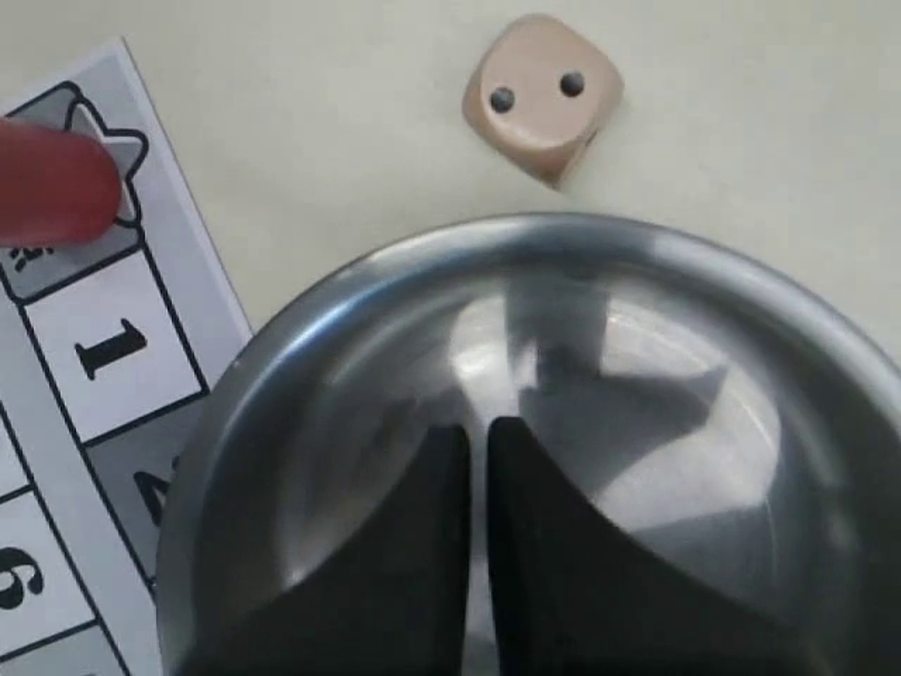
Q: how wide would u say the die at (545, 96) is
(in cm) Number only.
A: 3.1
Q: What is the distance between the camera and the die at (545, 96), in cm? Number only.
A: 15.5
